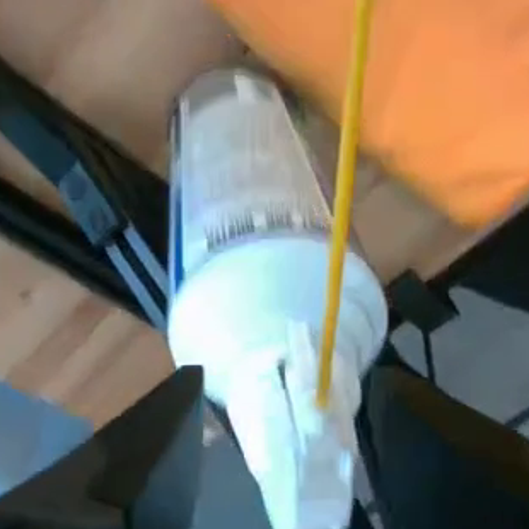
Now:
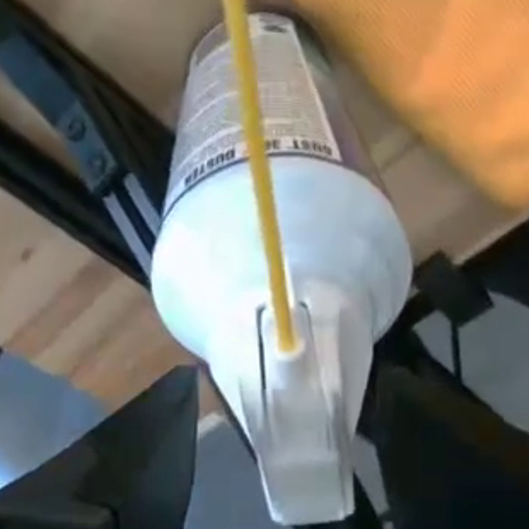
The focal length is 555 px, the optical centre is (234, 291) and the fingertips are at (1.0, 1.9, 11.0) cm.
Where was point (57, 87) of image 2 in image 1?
[57, 151]
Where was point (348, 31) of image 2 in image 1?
[318, 85]
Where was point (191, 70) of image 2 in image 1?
[183, 129]
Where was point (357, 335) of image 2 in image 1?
[347, 378]
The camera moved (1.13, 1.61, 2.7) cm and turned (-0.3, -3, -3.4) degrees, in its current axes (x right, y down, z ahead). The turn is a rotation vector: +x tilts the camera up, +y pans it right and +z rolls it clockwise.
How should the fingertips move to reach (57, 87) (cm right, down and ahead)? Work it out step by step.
In image 1: (57, 151)
Lens distortion: small
Corrected for the turn = (57, 151) rotated by (0.3, 3, 3.4) degrees = (97, 141)
Shift in y = 141 - 87 = 54 px
Pixels from centre = 141 - 291 = -150 px
Depth = (focal length * move down - pixels from centre * move ahead) / shift = (555 * 1.61 - (-150) * 2.7) / 54 = (893.55 - (-405)) / 54 = 1298.55 / 54 = 24.0 cm
Right of the camera = (x - centre x) * depth / focal length = (57 - 234) * 24.0 / 555 = -7.7 cm
Down from the camera = (y - centre y) * depth / focal length = (87 - 291) * 24.0 / 555 = -8.8 cm
Offset = (right, down, depth) - fingertips = (-7.7, -8.8, 24.0) - (1.0, 1.9, 11.0) = (-8.7, -10.7, 13.0) cm
If I closed now, would that point be between the fingertips? no
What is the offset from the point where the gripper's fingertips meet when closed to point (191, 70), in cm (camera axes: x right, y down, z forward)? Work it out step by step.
In image 1: (183, 129)
Lens distortion: small
Corrected for the turn = (183, 129) rotated by (0.3, 3, 3.4) degrees = (222, 124)
Shift in y = 124 - 70 = 54 px
Pixels from centre = 124 - 291 = -167 px
Depth = (focal length * move down - pixels from centre * move ahead) / shift = (555 * 1.61 - (-167) * 2.7) / 54 = (893.55 - (-450.9)) / 54 = 1344.45 / 54 = 24.9 cm
Right of the camera = (x - centre x) * depth / focal length = (191 - 234) * 24.9 / 555 = -1.9 cm
Down from the camera = (y - centre y) * depth / focal length = (70 - 291) * 24.9 / 555 = -9.9 cm
Offset = (right, down, depth) - fingertips = (-1.9, -9.9, 24.9) - (1.0, 1.9, 11.0) = (-2.9, -11.8, 13.9) cm
If I closed now, would that point be between the fingertips? no
